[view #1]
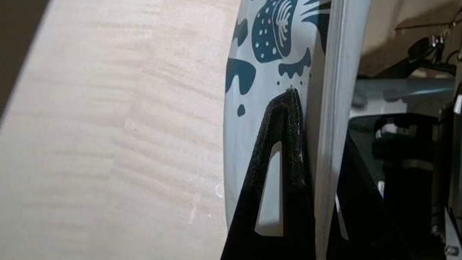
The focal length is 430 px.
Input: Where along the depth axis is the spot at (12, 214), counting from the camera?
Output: Roughly 27.2 centimeters.
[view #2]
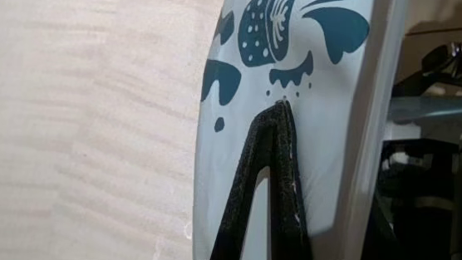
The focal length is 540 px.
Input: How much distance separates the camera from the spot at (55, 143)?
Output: Roughly 28.6 centimeters.
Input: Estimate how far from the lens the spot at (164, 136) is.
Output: Roughly 28.9 centimeters.
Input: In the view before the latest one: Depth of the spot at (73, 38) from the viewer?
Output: Roughly 30.4 centimeters.
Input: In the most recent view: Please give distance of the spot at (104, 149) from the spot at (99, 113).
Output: Roughly 2.1 centimeters.
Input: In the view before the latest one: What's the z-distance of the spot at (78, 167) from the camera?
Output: Roughly 27.9 centimeters.
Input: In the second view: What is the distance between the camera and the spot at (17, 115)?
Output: Roughly 29.1 centimeters.
